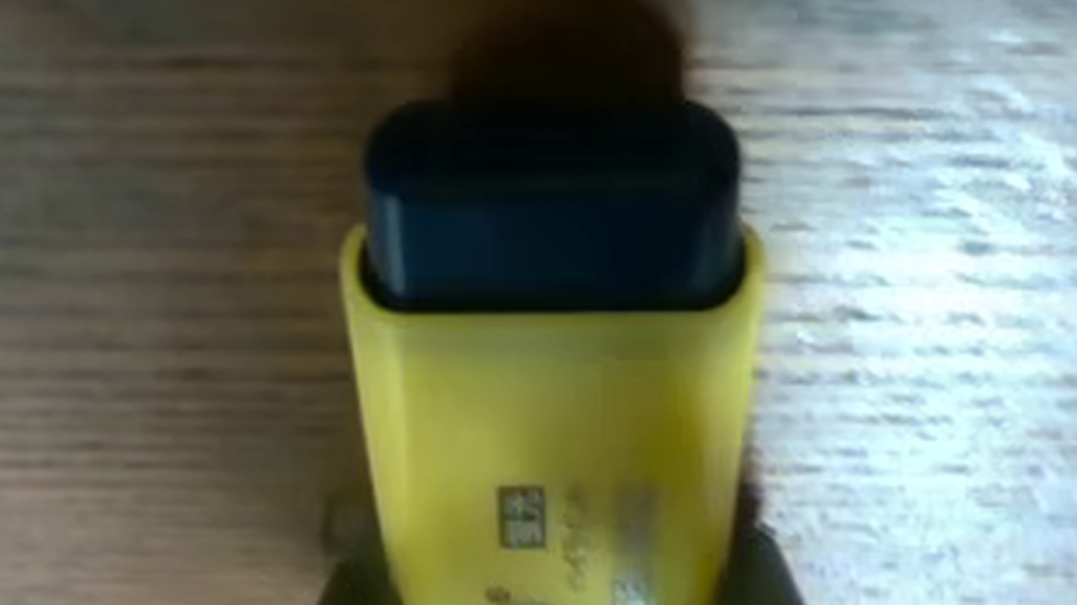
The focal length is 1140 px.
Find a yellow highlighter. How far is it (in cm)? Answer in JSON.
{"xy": [557, 491], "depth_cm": 6.9}
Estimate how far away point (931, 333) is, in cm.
8.4
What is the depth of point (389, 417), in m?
0.068
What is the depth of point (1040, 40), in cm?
7.2
